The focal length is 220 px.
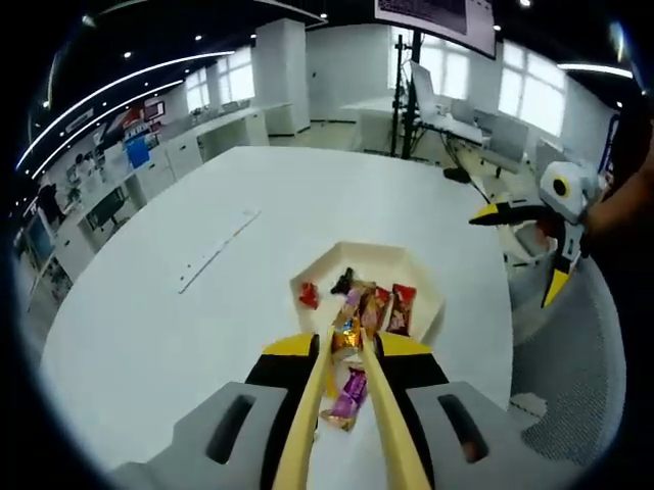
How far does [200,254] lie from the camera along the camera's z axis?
0.400 metres

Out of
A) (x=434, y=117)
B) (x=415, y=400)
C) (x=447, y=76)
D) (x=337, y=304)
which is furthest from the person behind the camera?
(x=447, y=76)

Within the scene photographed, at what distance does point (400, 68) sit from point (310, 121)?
3700 millimetres

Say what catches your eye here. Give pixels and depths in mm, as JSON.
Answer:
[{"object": "small gold-wrapped candy", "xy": [348, 334], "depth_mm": 120}, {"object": "purple packet", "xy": [348, 396], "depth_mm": 200}, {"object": "small red candy", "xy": [307, 295], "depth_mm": 303}, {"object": "white table", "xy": [184, 306], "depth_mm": 301}, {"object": "tray", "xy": [428, 296], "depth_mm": 300}]

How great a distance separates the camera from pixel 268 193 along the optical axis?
0.575 m

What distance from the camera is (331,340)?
0.366ft

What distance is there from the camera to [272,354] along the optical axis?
3.20 inches

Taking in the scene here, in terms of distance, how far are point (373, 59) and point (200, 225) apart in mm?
4532

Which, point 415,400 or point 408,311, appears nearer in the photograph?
point 415,400

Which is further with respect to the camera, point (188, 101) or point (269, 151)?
point (188, 101)

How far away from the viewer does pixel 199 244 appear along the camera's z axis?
0.424 m

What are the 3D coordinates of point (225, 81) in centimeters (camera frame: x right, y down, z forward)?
(-287.9, -392.6, 358.0)

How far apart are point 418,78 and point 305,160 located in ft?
1.847

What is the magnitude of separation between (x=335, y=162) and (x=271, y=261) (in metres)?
0.470

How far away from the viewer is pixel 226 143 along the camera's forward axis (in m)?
2.601

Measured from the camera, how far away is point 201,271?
36.5 cm

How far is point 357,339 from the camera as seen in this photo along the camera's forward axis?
0.384 ft

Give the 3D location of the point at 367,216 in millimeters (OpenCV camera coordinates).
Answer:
(54, -55, 479)
